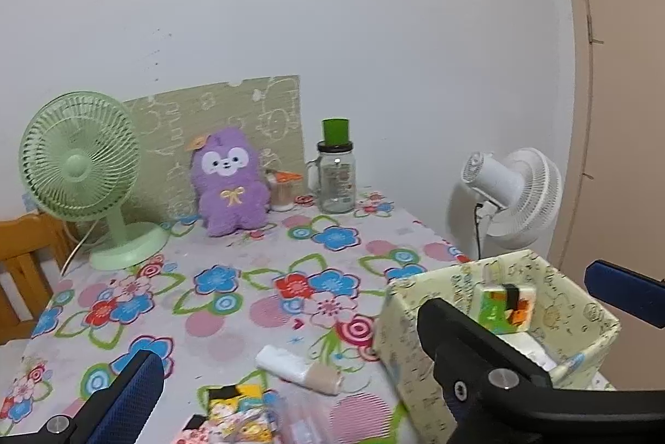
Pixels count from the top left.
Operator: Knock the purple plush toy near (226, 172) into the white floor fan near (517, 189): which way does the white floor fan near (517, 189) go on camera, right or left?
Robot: right
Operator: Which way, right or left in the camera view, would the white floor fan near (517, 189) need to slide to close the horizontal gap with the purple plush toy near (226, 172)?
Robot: left
